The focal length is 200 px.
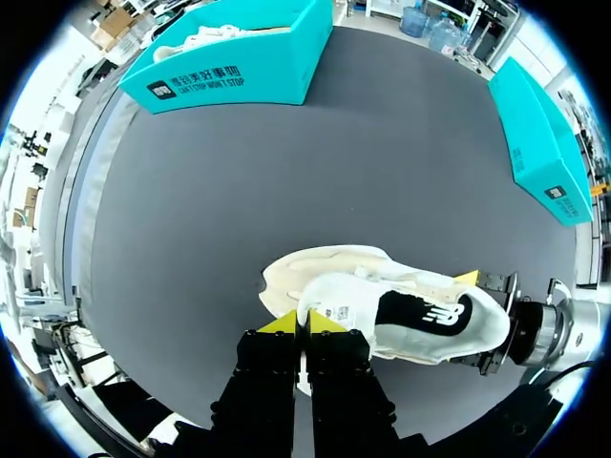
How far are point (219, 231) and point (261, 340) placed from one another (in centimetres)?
21.3

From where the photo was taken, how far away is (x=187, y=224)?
271 mm

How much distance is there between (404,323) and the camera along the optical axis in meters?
0.194

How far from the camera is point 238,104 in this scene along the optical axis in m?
0.281

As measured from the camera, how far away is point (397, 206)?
0.796ft

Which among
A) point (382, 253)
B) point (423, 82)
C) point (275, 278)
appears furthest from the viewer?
point (423, 82)

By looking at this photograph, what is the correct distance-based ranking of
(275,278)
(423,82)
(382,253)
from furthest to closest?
1. (423,82)
2. (382,253)
3. (275,278)

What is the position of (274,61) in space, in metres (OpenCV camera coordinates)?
(-0.037, -0.214, 0.180)

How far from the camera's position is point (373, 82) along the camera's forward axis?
10.30 inches

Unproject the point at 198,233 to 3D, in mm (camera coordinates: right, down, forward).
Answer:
(-155, -1, 268)

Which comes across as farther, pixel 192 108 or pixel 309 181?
pixel 192 108

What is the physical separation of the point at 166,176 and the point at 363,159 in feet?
1.060

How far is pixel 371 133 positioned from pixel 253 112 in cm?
18.8

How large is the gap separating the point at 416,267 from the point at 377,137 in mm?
188

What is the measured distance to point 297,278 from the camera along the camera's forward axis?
174mm

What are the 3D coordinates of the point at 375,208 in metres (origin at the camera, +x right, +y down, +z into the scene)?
(0.091, -0.033, 0.246)

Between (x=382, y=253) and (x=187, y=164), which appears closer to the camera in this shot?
(x=382, y=253)

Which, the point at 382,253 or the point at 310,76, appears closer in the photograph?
the point at 382,253

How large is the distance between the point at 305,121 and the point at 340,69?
0.146m

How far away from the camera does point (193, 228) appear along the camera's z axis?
0.269m

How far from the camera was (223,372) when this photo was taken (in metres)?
0.247

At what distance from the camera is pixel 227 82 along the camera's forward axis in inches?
8.86

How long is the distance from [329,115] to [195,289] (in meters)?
0.327
